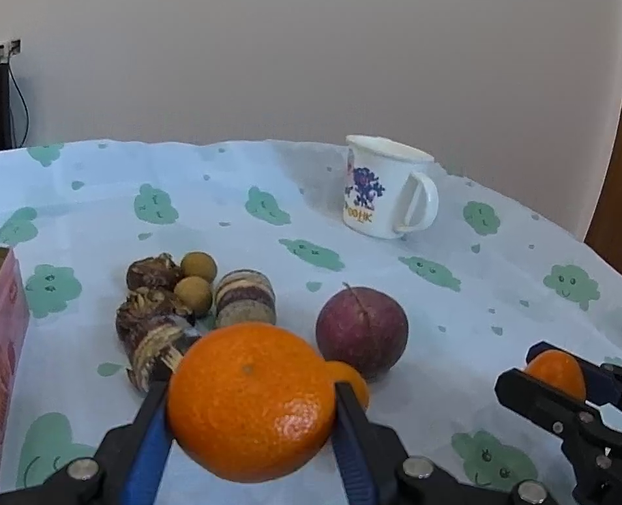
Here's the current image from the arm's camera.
distance from camera to pixel (456,171) (millimeters) = 1326
distance from camera to pixel (159,5) (millimeters) = 1174
distance from camera to pixel (121,393) (millimeters) = 172
distance from camera to pixel (439,324) (millimeters) = 286
distance from camera to pixel (550,446) (millimeters) = 188
distance from camera to pixel (439,45) (millimeters) = 1166
pixel (499,109) camera range (millimeters) = 1224
dist pixel (499,109) to pixel (159,5) (millimeters) = 1247
